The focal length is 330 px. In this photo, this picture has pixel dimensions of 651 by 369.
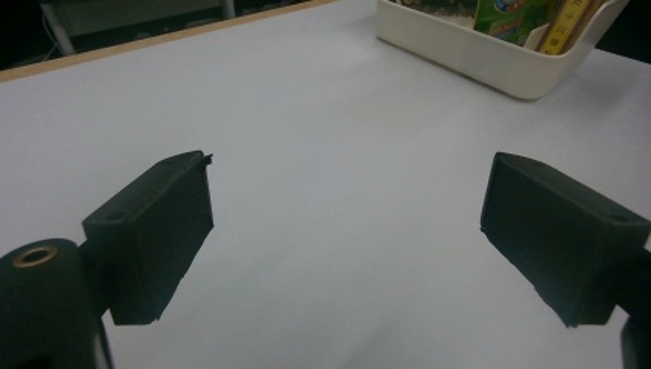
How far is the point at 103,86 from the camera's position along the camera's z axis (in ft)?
1.027

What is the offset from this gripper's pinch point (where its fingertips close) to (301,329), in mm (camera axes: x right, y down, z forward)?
(-16, 75, 55)

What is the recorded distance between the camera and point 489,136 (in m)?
0.291

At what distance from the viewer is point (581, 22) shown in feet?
0.986

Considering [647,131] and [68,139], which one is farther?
[647,131]

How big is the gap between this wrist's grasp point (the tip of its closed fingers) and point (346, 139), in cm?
17.3

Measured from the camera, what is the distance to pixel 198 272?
0.181m

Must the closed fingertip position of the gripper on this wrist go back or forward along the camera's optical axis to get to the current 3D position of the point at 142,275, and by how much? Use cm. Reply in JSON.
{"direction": "back", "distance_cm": 4.0}

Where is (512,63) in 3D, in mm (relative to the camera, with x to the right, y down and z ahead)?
(180, -117, 319)

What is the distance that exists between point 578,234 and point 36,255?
10.8cm

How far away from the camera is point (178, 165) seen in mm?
87

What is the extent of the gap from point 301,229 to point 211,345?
8.0 centimetres

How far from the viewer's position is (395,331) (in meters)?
0.165

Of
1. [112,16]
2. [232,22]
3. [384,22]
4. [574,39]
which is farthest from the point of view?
[112,16]

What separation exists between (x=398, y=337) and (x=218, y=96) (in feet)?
0.845

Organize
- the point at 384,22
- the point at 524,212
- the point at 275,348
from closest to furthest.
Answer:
the point at 524,212, the point at 275,348, the point at 384,22

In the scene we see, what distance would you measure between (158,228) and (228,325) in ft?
0.355

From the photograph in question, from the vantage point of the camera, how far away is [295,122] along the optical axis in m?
0.289

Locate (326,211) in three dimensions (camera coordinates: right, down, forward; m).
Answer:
(0.001, 0.017, 0.219)

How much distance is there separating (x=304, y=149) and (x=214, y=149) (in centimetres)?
7.0

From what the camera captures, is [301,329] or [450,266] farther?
[450,266]

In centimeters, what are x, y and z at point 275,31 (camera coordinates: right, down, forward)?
(-6.5, -20.0, 43.4)

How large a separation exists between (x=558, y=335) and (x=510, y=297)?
26mm

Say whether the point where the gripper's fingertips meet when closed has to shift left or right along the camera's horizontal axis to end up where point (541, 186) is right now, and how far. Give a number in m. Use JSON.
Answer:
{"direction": "right", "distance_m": 0.045}

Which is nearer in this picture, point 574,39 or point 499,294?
point 499,294

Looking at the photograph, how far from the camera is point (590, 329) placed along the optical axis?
0.171 metres

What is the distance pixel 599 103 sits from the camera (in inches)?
13.58
